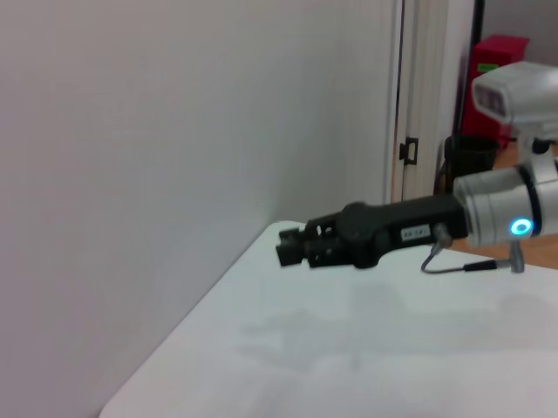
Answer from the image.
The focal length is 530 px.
### Given the surface at column 472, row 148 and the pale wall seen at column 175, row 157, return the one farther from the camera.
The surface at column 472, row 148.

### How far apart are the pale wall seen at column 175, row 157 and the surface at column 256, row 376 in real space, point to point?
229 millimetres.

### The surface at column 450, row 64 is further than the surface at column 377, row 119 by how much?
879 millimetres.

### Depth estimate for the surface at column 140, row 204, please.
487 millimetres.

### What's the camera's distance to the surface at column 500, row 14?
2469 millimetres.

